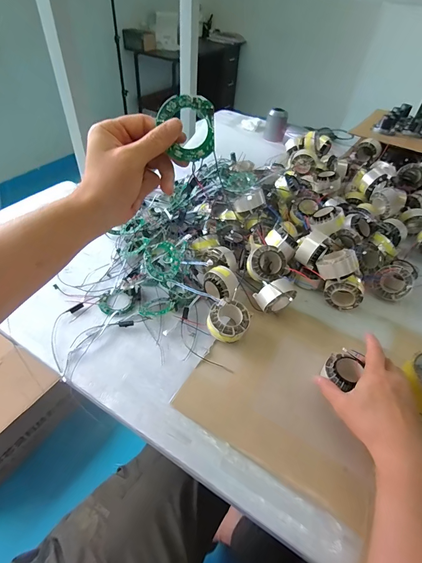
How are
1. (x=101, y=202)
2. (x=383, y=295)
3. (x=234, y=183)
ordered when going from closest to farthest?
1. (x=101, y=202)
2. (x=383, y=295)
3. (x=234, y=183)

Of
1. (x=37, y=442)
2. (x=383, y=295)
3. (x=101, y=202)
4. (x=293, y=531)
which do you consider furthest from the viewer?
(x=37, y=442)

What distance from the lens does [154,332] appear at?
50.5 cm

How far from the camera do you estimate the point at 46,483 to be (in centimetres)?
99.7

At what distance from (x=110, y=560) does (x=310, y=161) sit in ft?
2.991

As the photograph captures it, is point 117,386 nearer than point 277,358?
Yes

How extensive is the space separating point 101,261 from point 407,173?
32.09 inches

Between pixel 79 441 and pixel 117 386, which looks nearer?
pixel 117 386

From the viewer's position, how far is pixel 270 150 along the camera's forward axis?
3.665ft

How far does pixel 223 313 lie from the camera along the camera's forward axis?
0.496m

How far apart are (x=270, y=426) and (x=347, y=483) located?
0.109m

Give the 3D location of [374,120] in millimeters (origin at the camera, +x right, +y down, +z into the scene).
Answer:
(593, -584, 1093)

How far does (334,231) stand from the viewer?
585 mm

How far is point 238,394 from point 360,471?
0.582 feet

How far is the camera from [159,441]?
39.7 centimetres

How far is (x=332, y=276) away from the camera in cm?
52.8

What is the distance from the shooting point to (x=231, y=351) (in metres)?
0.490

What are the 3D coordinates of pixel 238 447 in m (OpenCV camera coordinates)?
(0.036, 0.216, 0.392)

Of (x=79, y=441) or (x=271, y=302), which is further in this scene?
(x=79, y=441)

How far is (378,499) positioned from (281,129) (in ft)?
3.581

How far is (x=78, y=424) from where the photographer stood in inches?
42.45

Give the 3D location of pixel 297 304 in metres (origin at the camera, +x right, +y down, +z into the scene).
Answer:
(0.164, 0.043, 0.572)

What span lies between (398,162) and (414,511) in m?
0.909
